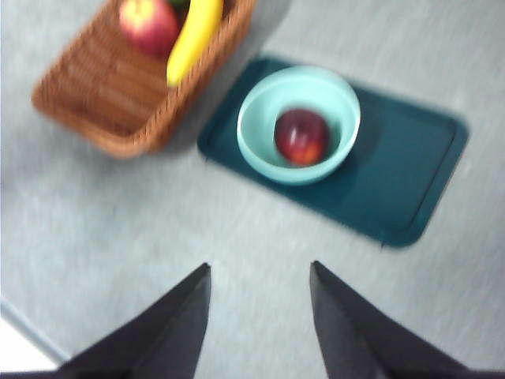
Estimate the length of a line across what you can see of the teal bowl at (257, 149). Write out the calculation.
Physical size ≈ 12.0 cm
Edges: (242, 104), (352, 144)
Apparent size = √((352 − 242)² + (144 − 104)²) = 117 px
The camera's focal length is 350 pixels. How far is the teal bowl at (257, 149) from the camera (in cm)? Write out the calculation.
Distance = focal length × physical size ÷ apparent size = 350 × 12.0 ÷ 117 = 35.9 cm
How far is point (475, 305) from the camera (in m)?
0.311
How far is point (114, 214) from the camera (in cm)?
41.9
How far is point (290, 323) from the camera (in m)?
0.336
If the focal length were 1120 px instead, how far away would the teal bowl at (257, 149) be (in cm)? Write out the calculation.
Distance = focal length × physical size ÷ apparent size = 1120 × 12.0 ÷ 117 = 114.9 cm
